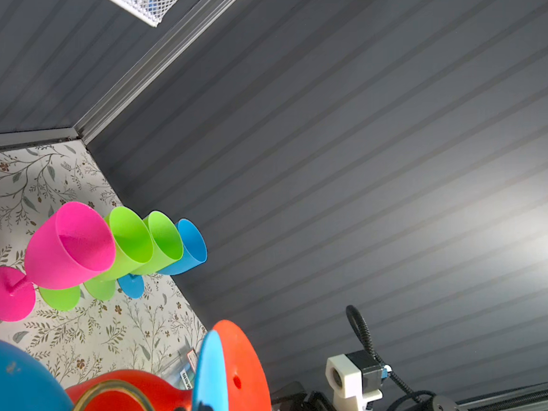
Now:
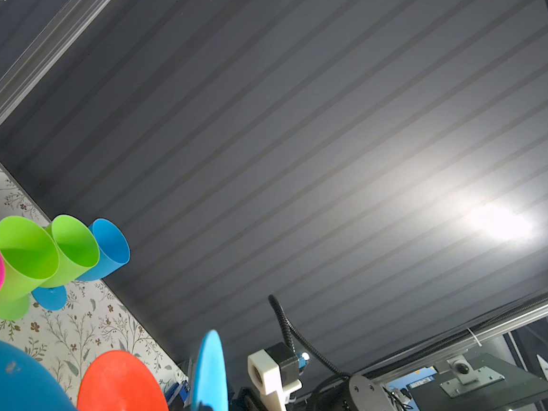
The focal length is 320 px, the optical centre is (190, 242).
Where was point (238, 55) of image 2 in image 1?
[328, 76]
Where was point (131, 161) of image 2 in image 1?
[211, 170]
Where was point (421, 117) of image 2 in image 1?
[526, 143]
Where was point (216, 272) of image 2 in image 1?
[283, 284]
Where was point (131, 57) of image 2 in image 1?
[223, 75]
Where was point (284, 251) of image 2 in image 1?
[356, 271]
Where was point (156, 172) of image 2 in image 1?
[234, 182]
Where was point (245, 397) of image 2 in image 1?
[316, 400]
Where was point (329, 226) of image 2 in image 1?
[409, 250]
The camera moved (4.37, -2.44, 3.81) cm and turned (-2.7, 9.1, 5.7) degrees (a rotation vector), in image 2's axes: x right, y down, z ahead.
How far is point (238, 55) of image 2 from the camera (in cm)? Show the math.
In image 1: (328, 76)
Lens distortion: small, but non-square pixels can throw off triangulation
Estimated depth ≈ 59.3 cm
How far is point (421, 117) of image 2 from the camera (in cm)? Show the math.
In image 1: (526, 143)
Lens distortion: small, but non-square pixels can throw off triangulation
Estimated depth ≈ 60.1 cm
